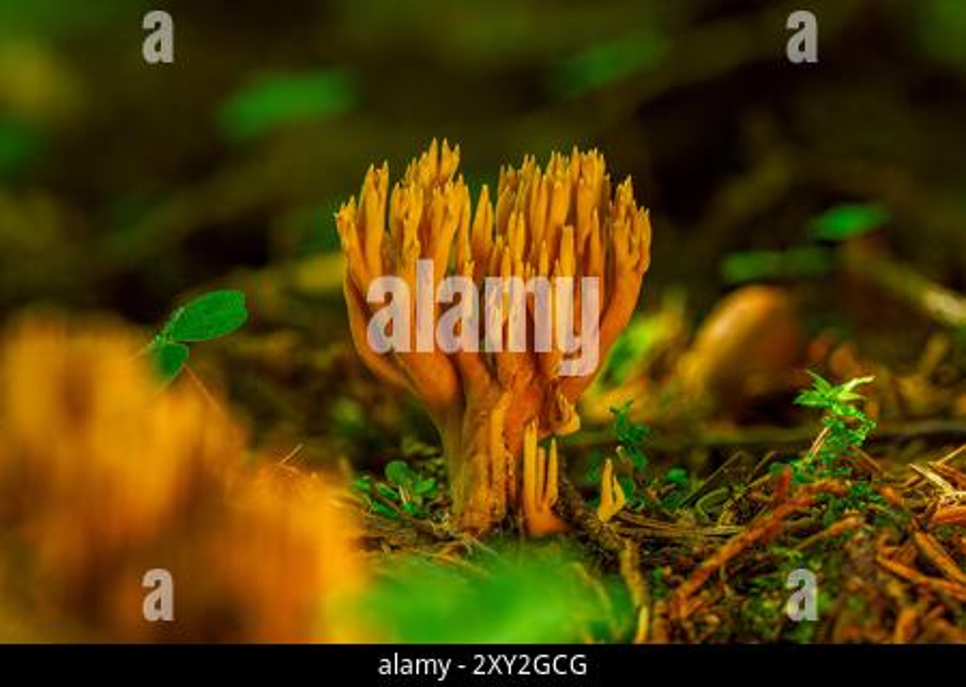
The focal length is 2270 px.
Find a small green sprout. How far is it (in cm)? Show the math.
Location: (838, 417)
Opposite edges: (827, 381), (842, 456)
Apparent span = sqrt((842 - 827)^2 + (456 - 381)^2) = 76 px
Real span: about 1.6 cm
Depth = focal length * real span / apparent span = 2270 * 1.6 / 76 = 47.8 cm
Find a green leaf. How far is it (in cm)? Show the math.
Location: (207, 316)
Opposite edges: (162, 333), (243, 303)
Apparent span = sqrt((243 - 162)^2 + (333 - 303)^2) = 86 px
Real span: about 1.9 cm
Depth = focal length * real span / apparent span = 2270 * 1.9 / 86 = 50.2 cm
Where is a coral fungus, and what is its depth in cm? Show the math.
Location: (479, 250)
Opposite edges: (475, 529), (509, 168)
Apparent span = sqrt((509 - 475)^2 + (529 - 168)^2) = 363 px
Real span: about 7.2 cm
Depth = focal length * real span / apparent span = 2270 * 7.2 / 363 = 45.0 cm
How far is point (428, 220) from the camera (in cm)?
44.8
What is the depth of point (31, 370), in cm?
44.8
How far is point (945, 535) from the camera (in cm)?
45.5
